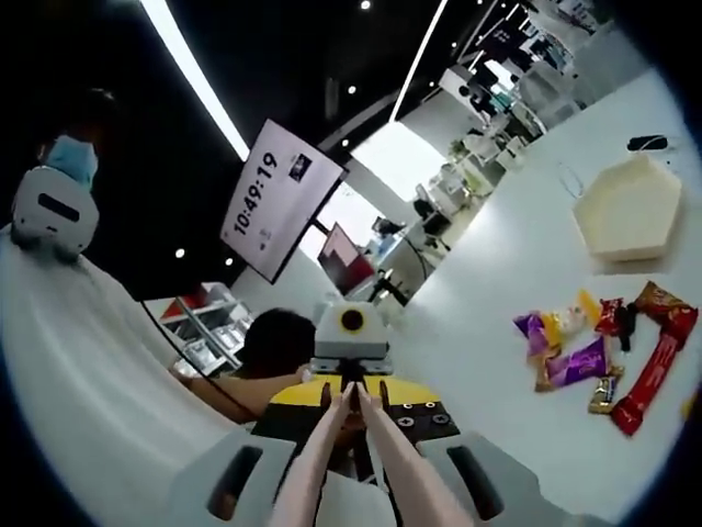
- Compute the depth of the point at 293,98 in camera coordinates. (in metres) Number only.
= 2.45
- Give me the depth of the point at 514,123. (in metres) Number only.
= 2.44
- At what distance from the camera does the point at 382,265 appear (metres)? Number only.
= 2.17
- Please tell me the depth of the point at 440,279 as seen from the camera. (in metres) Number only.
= 0.64
